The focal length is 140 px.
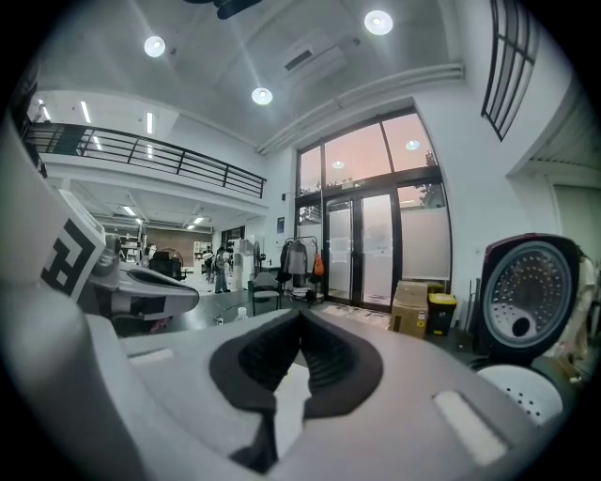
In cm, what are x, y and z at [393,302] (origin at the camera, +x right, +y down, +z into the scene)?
(129.5, 86.7, 169.3)

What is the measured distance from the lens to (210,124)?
9.528 ft

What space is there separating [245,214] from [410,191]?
4.670 meters

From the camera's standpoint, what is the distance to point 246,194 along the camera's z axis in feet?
12.234

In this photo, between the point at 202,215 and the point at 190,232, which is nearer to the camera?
the point at 202,215

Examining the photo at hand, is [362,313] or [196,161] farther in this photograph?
[196,161]

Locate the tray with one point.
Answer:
(522, 395)

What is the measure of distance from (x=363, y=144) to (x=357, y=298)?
3475mm

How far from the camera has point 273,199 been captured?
13.710 feet

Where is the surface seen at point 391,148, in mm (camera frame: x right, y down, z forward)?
(1884, -1955, 2378)

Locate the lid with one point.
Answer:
(526, 291)

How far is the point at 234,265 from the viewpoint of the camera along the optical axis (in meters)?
4.355

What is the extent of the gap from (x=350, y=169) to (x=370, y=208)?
3.482 ft

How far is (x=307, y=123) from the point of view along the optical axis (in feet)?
10.503

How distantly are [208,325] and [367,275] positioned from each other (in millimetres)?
2962

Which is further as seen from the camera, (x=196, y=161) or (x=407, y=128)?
(x=196, y=161)

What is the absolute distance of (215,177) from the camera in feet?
10.922

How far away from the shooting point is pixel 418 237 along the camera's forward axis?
2089 millimetres

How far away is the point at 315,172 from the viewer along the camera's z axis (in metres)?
3.654
